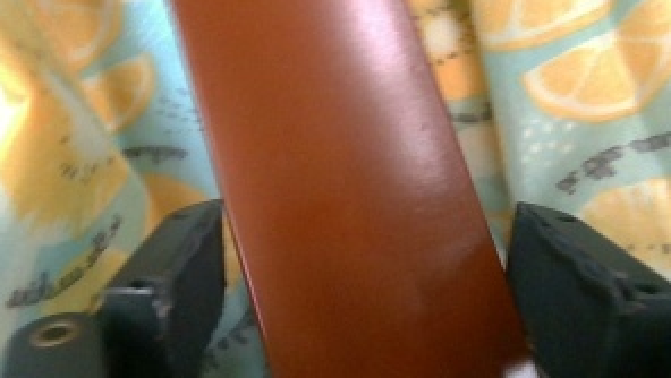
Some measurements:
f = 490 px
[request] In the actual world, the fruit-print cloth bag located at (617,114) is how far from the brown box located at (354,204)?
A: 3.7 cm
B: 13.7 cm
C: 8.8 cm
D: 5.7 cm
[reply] D: 5.7 cm
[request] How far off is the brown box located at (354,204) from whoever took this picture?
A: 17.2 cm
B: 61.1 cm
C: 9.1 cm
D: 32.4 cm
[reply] C: 9.1 cm
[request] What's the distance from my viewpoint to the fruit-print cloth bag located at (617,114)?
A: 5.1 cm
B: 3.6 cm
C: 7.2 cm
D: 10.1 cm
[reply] D: 10.1 cm
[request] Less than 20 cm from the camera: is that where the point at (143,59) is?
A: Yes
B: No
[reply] A: Yes
